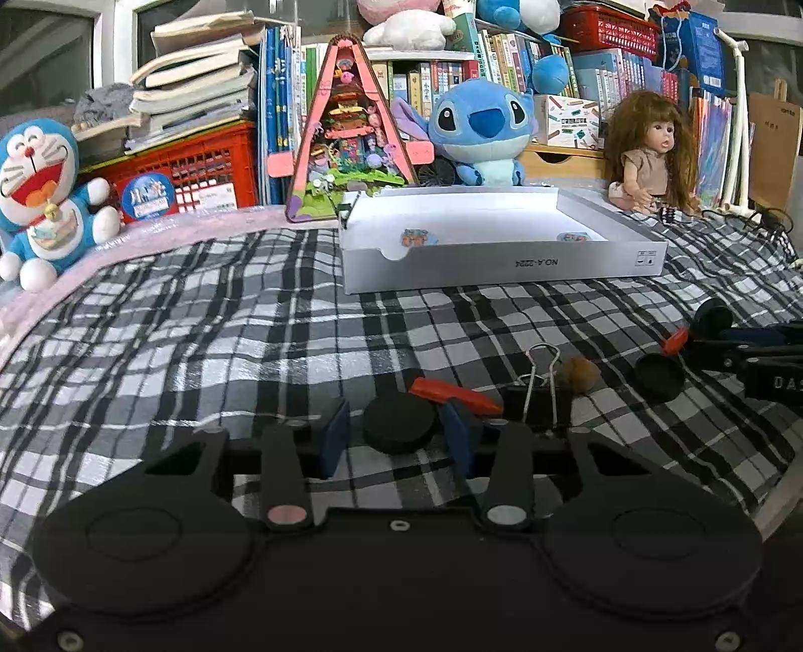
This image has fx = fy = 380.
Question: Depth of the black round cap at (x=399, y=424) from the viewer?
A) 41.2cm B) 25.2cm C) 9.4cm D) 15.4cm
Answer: D)

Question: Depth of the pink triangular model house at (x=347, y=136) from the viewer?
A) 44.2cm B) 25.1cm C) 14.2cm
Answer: A)

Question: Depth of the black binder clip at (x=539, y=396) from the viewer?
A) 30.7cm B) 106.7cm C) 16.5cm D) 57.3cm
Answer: C)

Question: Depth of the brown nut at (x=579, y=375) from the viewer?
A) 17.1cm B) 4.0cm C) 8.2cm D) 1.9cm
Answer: A)

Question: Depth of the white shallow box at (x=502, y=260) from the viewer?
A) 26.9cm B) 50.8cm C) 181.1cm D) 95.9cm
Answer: A)

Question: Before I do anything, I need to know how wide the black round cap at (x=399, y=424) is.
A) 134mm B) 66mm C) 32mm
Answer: C)

